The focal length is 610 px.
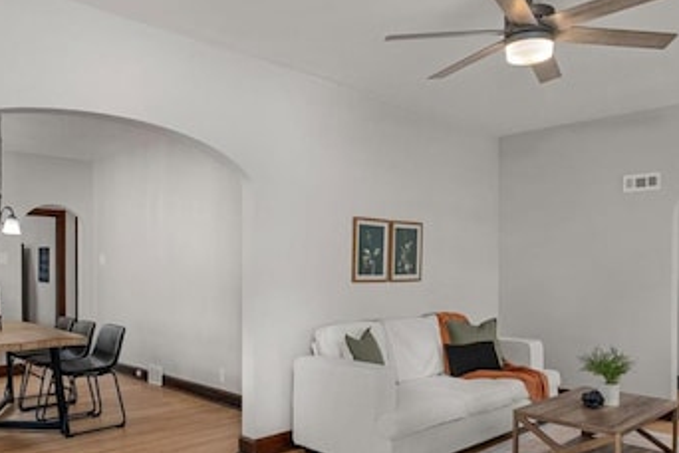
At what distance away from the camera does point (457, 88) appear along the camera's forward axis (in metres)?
5.10

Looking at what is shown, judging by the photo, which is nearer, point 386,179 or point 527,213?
point 386,179

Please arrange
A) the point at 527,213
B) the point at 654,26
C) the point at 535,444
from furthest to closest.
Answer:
the point at 527,213, the point at 535,444, the point at 654,26

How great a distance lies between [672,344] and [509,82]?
2.86m

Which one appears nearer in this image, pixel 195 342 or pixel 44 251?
pixel 195 342

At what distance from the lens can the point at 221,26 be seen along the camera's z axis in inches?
154

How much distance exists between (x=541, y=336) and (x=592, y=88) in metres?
2.68

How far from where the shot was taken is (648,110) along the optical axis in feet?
18.9

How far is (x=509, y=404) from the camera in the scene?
4.64 meters

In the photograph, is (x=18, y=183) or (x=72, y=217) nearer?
(x=18, y=183)

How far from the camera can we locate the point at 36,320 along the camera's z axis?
951 centimetres

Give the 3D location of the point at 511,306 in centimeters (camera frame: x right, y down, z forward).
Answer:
(193, 91, 669)

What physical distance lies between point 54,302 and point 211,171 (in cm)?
477

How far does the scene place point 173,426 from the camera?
5.19m

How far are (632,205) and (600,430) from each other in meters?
3.08

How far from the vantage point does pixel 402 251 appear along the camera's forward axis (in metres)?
5.64

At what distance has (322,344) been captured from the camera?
183 inches

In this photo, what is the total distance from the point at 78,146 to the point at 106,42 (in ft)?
13.7

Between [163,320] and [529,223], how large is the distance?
14.0 feet

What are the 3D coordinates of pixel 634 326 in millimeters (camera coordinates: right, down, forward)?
(2839, 973, 5707)

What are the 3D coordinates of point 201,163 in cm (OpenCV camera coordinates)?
(-145, -64, 650)

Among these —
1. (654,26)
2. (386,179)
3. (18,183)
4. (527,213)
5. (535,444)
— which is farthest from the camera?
(18,183)

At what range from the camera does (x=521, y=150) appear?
6.70 meters
